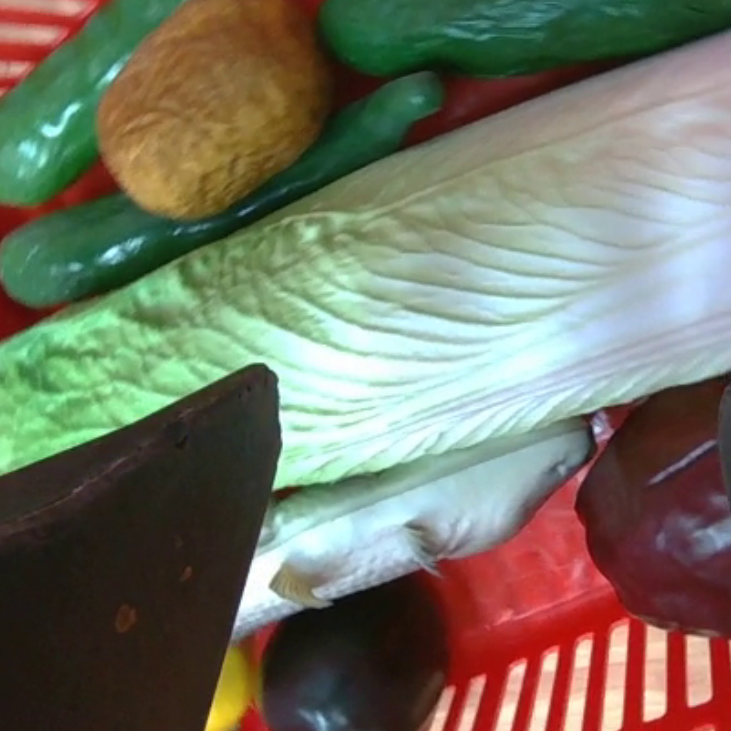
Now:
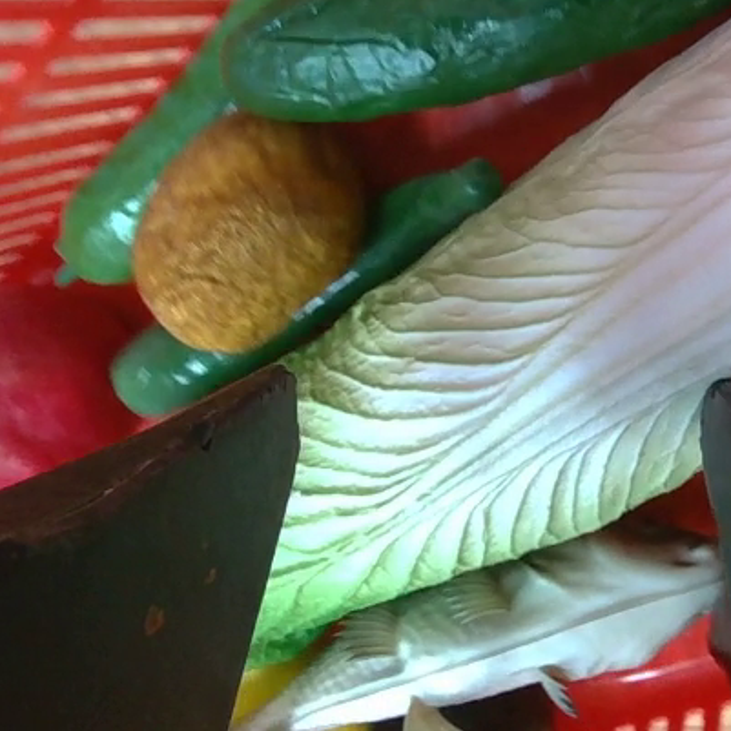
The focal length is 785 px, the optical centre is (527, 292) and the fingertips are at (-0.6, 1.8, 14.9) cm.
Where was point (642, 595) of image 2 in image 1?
[501, 447]
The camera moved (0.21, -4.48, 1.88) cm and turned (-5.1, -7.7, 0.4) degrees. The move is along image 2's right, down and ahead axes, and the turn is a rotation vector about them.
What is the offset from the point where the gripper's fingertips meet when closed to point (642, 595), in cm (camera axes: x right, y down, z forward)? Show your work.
Match in image 1: (501, 447)
Lens distortion: small
Corrected for the turn = (501, 447) rotated by (5.1, 7.7, -0.4) degrees = (607, 376)
Shift in y = 376 − 595 = -219 px
Pixels from centre = 376 − 292 = 84 px
Depth = (focal length × move down − pixels from centre × move ahead) ÷ shift = (785 × (-4.48) − 84 × 1.88) ÷ (-219) = (-3516.8 − 157.92) ÷ (-219) = -3674.72 ÷ (-219) = 16.8 cm
Right of the camera = (x − centre x) × depth ÷ focal length = (642 − 527) × 16.8 ÷ 785 = 2.5 cm
Down from the camera = (y − centre y) × depth ÷ focal length = (595 − 292) × 16.8 ÷ 785 = 6.5 cm
Offset = (right, down, depth) − fingertips = (2.5, 6.5, 16.8) − (-0.6, 1.8, 14.9) = (3.1, 4.7, 1.9) cm
Between the fingers? no
